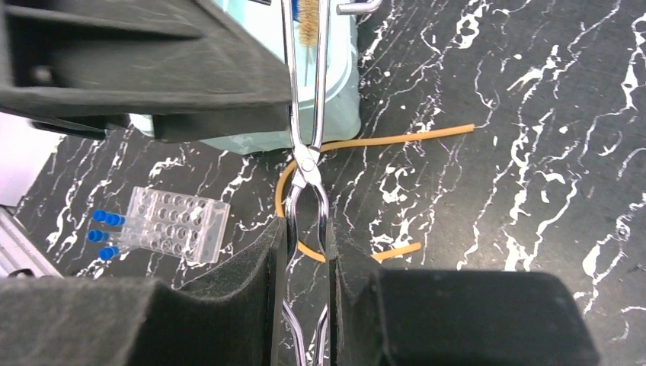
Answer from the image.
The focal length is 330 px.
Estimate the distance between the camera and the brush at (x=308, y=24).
15.0 inches
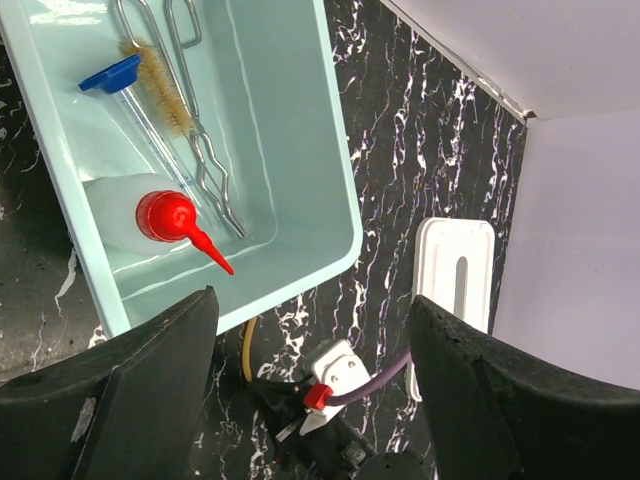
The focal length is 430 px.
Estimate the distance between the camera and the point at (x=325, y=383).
13.1 inches
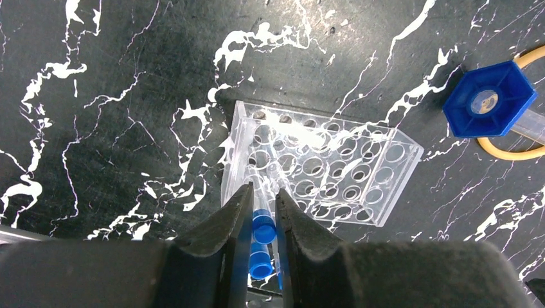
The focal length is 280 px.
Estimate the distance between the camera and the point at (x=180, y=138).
8.0 inches
